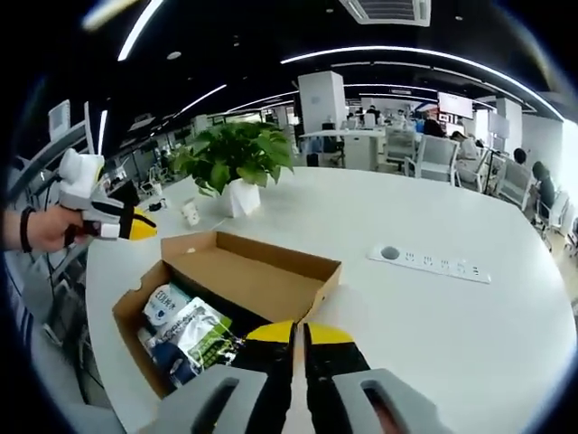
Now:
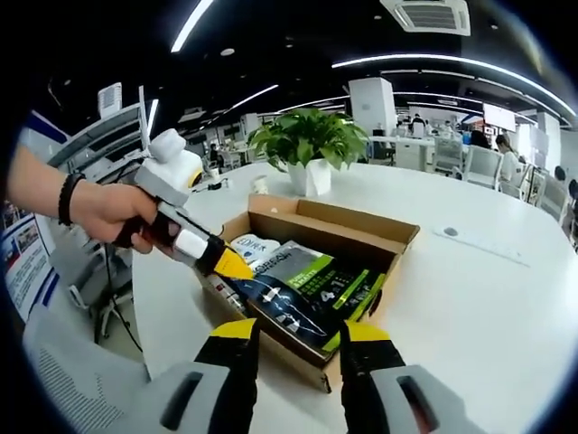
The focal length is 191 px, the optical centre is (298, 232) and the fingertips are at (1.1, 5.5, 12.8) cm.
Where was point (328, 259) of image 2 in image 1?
[227, 322]
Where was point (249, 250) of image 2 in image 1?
[163, 308]
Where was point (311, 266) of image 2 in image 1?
[210, 332]
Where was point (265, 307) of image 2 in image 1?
[172, 378]
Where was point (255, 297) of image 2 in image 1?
[165, 367]
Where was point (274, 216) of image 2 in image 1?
[187, 262]
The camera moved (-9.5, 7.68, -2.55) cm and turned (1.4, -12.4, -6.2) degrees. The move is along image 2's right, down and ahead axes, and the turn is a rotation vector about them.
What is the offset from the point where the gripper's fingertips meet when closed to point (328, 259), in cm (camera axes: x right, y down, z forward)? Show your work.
In image 1: (227, 322)
Lens distortion: too large to triangulate
Estimated depth ≈ 25.1 cm
Right of the camera = (x - centre x) × depth / focal length = (328 - 298) × 25.1 / 191 = 3.9 cm
Down from the camera = (y - centre y) × depth / focal length = (259 - 232) × 25.1 / 191 = 3.5 cm
Offset = (right, down, depth) - fingertips = (3.9, 3.5, 25.1) - (1.1, 5.5, 12.8) = (2.8, -2.0, 12.3) cm
Between the fingers? no
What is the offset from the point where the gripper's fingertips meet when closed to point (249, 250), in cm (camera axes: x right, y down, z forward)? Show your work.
In image 1: (163, 308)
Lens distortion: too large to triangulate
Estimated depth ≈ 29.4 cm
Right of the camera ≈ -7.8 cm
Down from the camera ≈ 2.7 cm
Offset = (right, down, depth) - fingertips = (-7.8, 2.7, 29.4) - (1.1, 5.5, 12.8) = (-8.9, -2.8, 16.6) cm
Between the fingers? no
